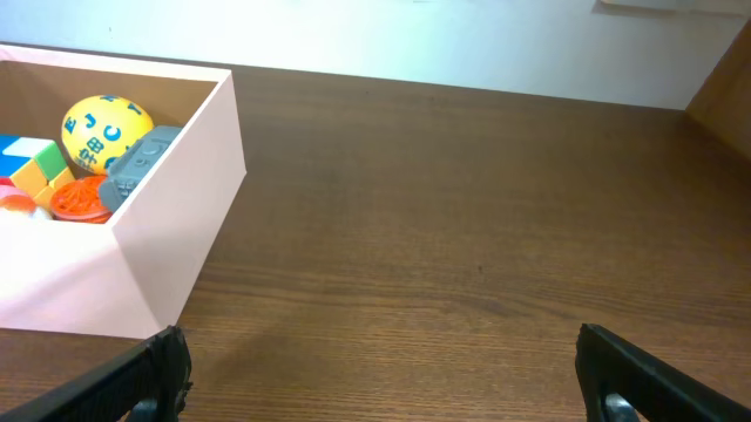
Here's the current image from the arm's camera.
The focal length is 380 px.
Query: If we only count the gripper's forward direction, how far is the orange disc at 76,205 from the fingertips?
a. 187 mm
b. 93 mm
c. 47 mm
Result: a. 187 mm
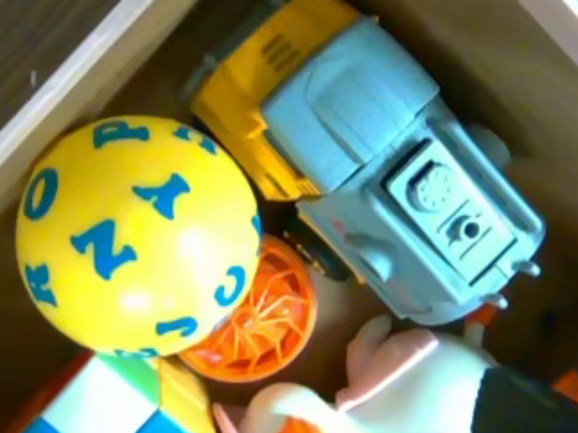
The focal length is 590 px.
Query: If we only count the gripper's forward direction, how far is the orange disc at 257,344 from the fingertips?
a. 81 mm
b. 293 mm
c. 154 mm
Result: a. 81 mm
